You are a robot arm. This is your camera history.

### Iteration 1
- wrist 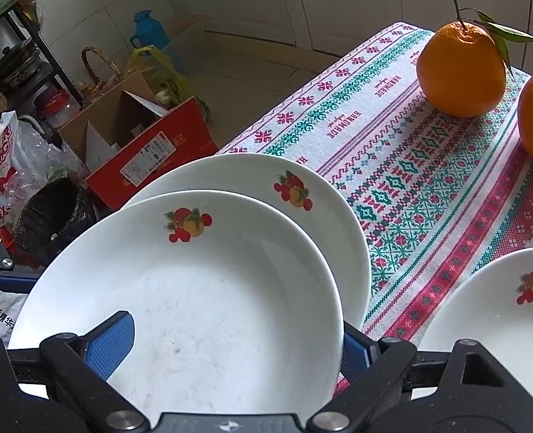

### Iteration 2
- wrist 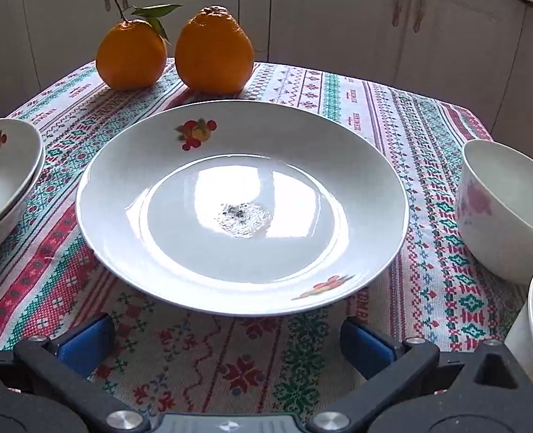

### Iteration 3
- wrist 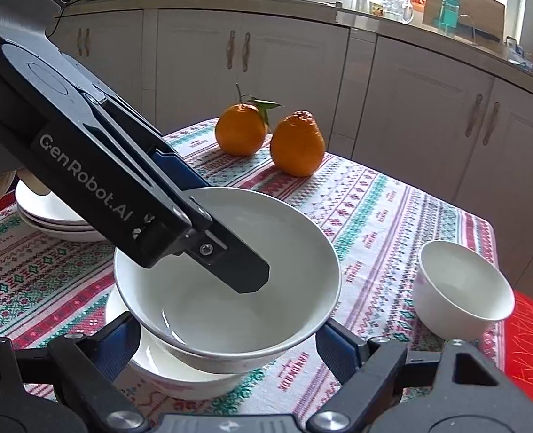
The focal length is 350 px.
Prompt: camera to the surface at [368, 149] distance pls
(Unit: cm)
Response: about 112.1 cm

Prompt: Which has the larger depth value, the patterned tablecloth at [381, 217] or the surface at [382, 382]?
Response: the patterned tablecloth at [381, 217]

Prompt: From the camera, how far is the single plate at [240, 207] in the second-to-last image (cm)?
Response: about 21.4 cm

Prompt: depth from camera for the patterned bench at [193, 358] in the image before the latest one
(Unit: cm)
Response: about 14.0 cm

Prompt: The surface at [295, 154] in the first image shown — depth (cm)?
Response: about 27.7 cm

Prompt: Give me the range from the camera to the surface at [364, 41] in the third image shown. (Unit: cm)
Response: about 96.3 cm

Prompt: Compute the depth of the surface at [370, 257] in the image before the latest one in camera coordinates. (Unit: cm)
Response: about 16.1 cm

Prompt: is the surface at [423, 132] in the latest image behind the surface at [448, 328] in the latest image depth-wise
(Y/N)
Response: Y

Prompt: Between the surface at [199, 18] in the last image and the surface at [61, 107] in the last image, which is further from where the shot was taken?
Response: the surface at [199, 18] in the last image

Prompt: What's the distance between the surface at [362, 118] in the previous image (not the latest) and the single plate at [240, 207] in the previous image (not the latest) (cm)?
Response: about 19.2 cm

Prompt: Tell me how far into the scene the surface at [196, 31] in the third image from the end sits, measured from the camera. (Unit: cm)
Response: about 150.4 cm

